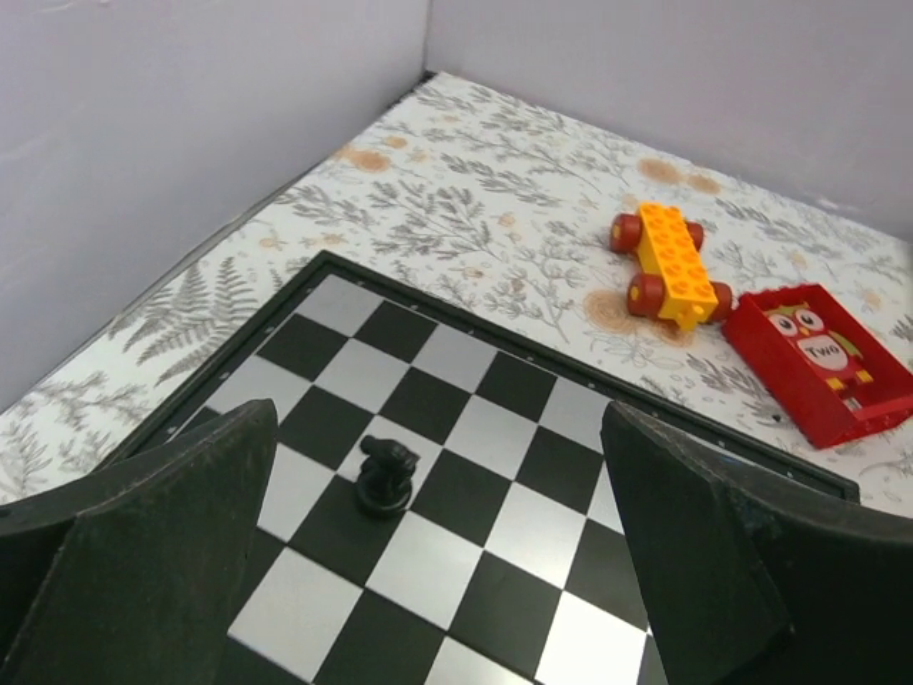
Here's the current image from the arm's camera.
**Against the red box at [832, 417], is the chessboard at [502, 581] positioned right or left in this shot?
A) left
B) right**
A

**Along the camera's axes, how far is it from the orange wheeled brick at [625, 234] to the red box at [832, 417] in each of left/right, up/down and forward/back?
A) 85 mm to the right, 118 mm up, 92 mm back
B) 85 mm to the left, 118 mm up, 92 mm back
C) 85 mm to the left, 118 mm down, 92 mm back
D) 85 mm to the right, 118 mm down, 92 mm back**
D

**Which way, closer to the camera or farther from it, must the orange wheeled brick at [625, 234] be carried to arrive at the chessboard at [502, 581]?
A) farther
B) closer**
B

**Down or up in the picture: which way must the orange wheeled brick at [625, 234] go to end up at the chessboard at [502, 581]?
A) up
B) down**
B

